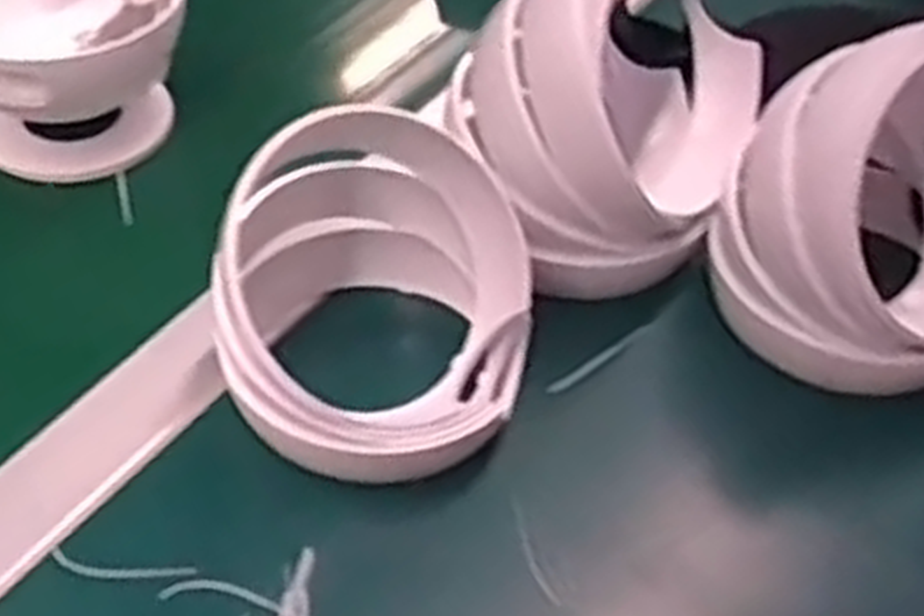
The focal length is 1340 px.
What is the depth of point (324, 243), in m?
0.444
